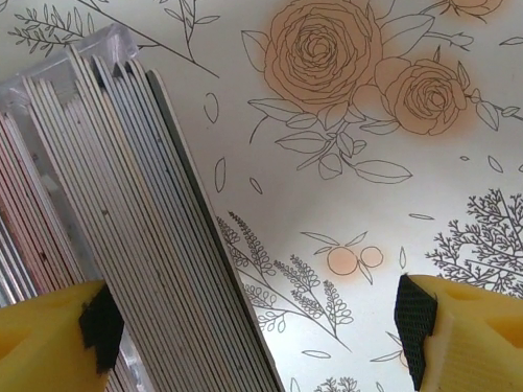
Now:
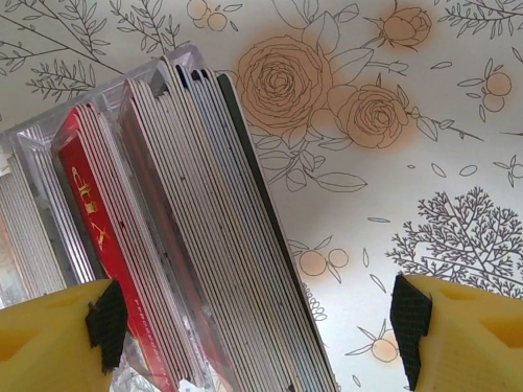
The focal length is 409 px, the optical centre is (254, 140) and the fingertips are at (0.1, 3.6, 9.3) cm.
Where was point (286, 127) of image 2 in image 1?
[323, 103]
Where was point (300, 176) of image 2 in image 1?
[335, 162]
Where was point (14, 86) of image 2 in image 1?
out of view
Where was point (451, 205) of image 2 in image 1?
[505, 204]
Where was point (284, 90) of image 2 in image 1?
[324, 59]
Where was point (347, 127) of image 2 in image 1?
[394, 108]
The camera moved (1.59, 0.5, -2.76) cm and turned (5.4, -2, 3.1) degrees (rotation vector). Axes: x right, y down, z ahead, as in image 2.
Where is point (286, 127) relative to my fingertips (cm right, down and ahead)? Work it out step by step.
In image 1: (323, 103)
Lens distortion: small
Without the rotation = (323, 103) rotated by (-5.4, 2, -3.1) degrees = (336, 137)
Parallax in x = 336 - 286 = 50 px
Pixels from centre = 336 - 254 = 82 px
Depth = (focal length × move right - pixels from centre × move ahead) / parallax = (409 × 1.59 - 82 × (-2.76)) / 50 = (650.31 - (-226.32)) / 50 = 876.63 / 50 = 17.5 cm
Right of the camera = (x - centre x) × depth / focal length = (286 - 254) × 17.5 / 409 = 1.4 cm
Down from the camera = (y - centre y) × depth / focal length = (127 - 140) × 17.5 / 409 = -0.6 cm
Offset = (right, down, depth) - fingertips = (1.4, -0.6, 17.5) - (0.1, 3.6, 9.3) = (1.3, -4.2, 8.2) cm
Between the fingers? no
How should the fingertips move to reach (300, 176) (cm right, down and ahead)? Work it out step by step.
In image 1: (335, 162)
Lens distortion: small
Without the rotation = (335, 162) rotated by (-5.4, 2, -3.1) degrees = (353, 196)
Parallax in x = 353 - 300 = 53 px
Pixels from centre = 353 - 254 = 99 px
Depth = (focal length × move right - pixels from centre × move ahead) / parallax = (409 × 1.59 - 99 × (-2.76)) / 53 = (650.31 - (-273.24)) / 53 = 923.55 / 53 = 17.4 cm
Right of the camera = (x - centre x) × depth / focal length = (300 - 254) × 17.4 / 409 = 2.0 cm
Down from the camera = (y - centre y) × depth / focal length = (176 - 140) × 17.4 / 409 = 1.5 cm
Offset = (right, down, depth) - fingertips = (2.0, 1.5, 17.4) - (0.1, 3.6, 9.3) = (1.9, -2.1, 8.1) cm
Between the fingers? no
